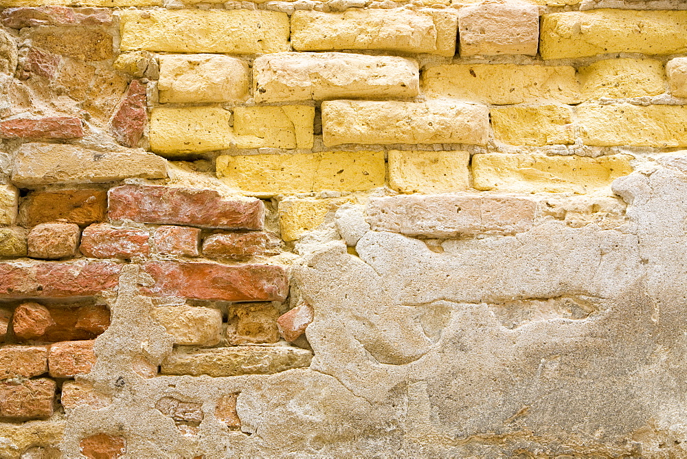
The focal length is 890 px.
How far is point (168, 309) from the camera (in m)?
1.320
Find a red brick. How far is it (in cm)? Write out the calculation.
Pixel: (183, 207)
Opposite edges: (109, 200), (263, 215)
Span in pixels = sqrt((263 - 109)**2 + (215 - 200)**2) = 155 px
Actual span ~ 23.3 cm
Distance from the camera = focal length * actual span / span in pixels = 890 * 23.3 / 155 = 133.8 cm
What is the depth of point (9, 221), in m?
1.338
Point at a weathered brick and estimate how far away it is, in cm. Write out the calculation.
Pixel: (451, 214)
Opposite edges: (367, 214), (533, 214)
Span in pixels = 533 - 367 = 166 px
Actual span ~ 24.9 cm
Distance from the camera = focal length * actual span / span in pixels = 890 * 24.9 / 166 = 133.5 cm
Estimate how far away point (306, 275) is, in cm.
132.5
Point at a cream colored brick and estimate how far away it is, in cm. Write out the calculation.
Pixel: (302, 172)
Opposite edges: (217, 174), (385, 170)
Span in pixels = sqrt((385 - 217)**2 + (174 - 170)**2) = 168 px
Actual span ~ 25.9 cm
Distance from the camera = focal length * actual span / span in pixels = 890 * 25.9 / 168 = 137.2 cm
